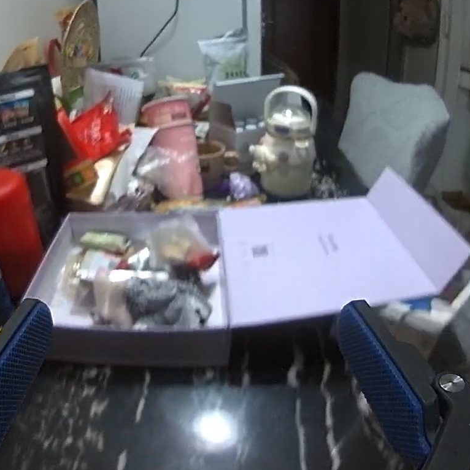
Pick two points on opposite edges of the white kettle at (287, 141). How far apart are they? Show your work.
True span ≈ 9.8 cm
Edges: (260, 140), (314, 143)
Span in the image = √((314 − 260)² + (143 − 140)²) = 54 px
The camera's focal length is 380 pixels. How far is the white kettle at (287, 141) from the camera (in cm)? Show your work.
Depth = focal length × true span ÷ span in the image = 380 × 9.8 ÷ 54 = 69.0 cm
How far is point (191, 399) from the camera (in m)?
0.33
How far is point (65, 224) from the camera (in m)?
0.52
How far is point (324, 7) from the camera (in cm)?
345.0
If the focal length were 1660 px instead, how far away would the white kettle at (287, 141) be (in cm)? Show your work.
Depth = focal length × true span ÷ span in the image = 1660 × 9.8 ÷ 54 = 301.3 cm
